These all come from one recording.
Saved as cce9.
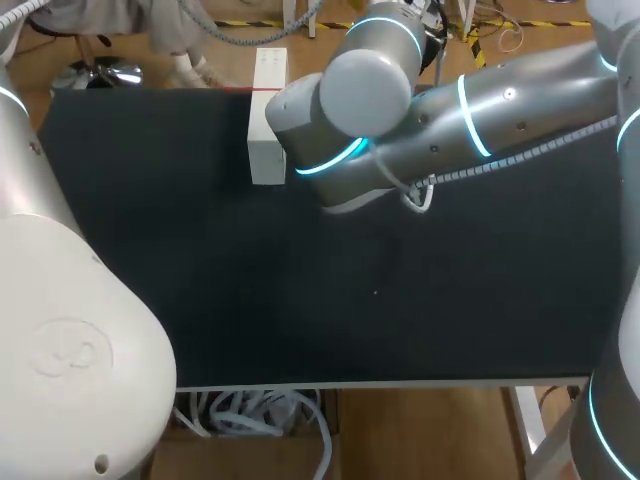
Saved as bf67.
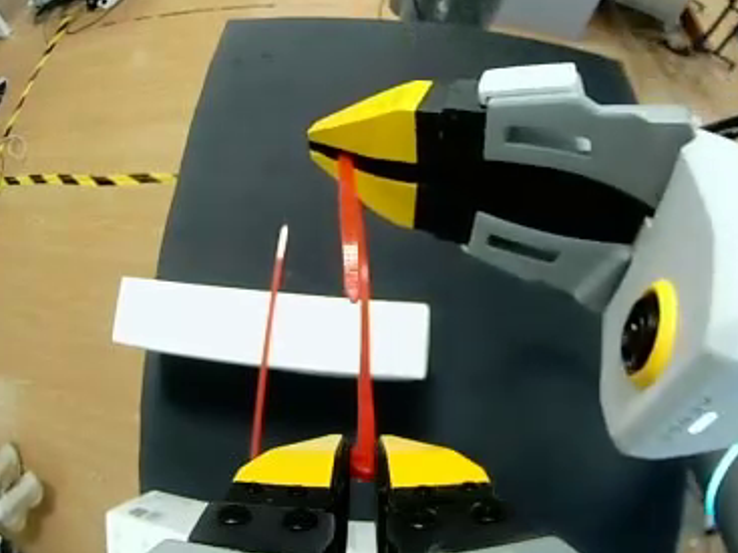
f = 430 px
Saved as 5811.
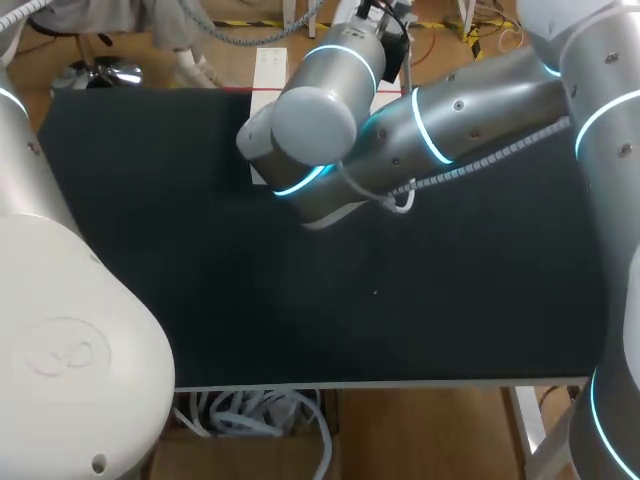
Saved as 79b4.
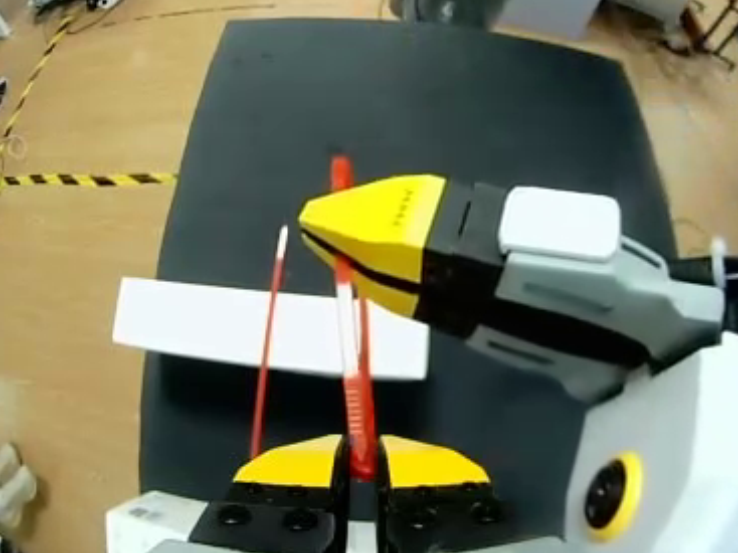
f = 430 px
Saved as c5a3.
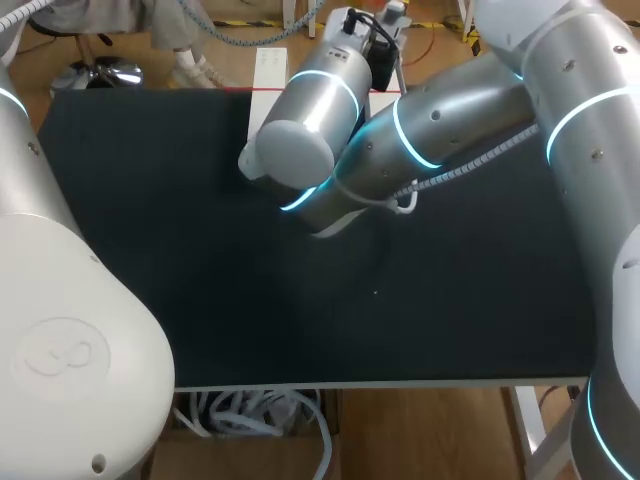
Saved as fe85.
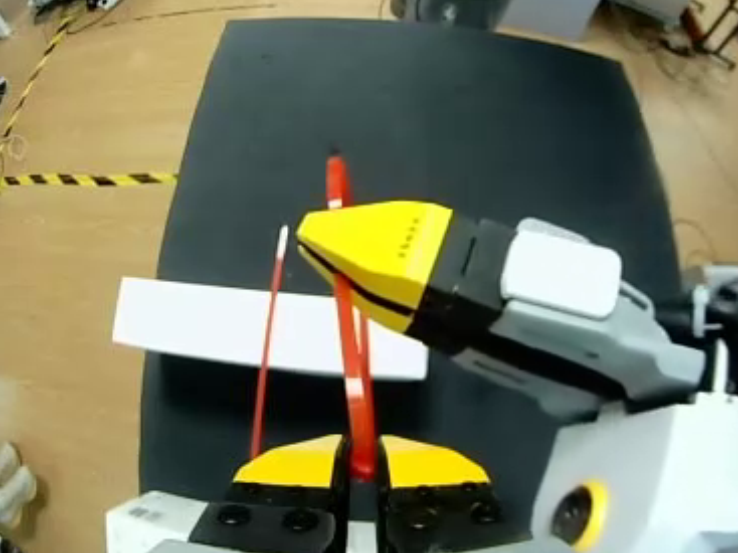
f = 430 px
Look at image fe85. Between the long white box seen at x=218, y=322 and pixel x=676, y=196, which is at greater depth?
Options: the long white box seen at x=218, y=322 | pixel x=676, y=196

pixel x=676, y=196

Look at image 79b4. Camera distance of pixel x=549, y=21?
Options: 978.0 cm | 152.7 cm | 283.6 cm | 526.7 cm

152.7 cm

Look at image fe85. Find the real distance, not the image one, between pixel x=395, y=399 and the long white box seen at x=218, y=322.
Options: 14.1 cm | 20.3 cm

20.3 cm

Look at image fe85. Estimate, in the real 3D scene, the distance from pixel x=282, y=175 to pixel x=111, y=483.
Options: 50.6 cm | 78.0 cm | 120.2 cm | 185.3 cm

120.2 cm

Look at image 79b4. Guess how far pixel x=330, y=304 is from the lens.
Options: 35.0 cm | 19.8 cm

35.0 cm

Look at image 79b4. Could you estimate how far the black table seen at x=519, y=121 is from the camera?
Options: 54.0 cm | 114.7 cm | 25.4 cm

54.0 cm

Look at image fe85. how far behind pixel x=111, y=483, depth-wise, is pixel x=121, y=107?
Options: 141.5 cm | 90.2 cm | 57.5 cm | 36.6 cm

36.6 cm

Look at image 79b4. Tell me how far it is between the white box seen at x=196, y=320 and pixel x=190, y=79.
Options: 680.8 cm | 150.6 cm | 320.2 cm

150.6 cm

